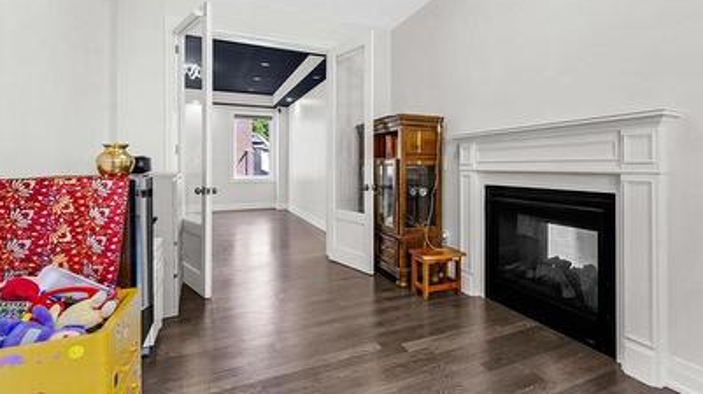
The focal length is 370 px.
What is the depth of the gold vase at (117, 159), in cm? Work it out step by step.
Opposite edges: (95, 159), (134, 159)
Physical size ≈ 18.5 cm
Size in pixels = 134 − 95 = 39 px
Depth = focal length × physical size / size in pixels = 370 × 18.5 / 39 = 175.5 cm
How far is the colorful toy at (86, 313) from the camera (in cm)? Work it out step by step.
Opposite edges: (56, 326), (116, 297)
Physical size ≈ 19.0 cm
Size in pixels = √((116 − 56)² + (326 − 297)²) = 67 px
Depth = focal length × physical size / size in pixels = 370 × 19.0 / 67 = 104.9 cm
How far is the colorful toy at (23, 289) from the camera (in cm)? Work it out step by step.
Opposite edges: (0, 287), (42, 291)
Physical size ≈ 12.6 cm
Size in pixels = √((42 − 0)² + (291 − 287)²) = 42 px
Depth = focal length × physical size / size in pixels = 370 × 12.6 / 42 = 111.0 cm
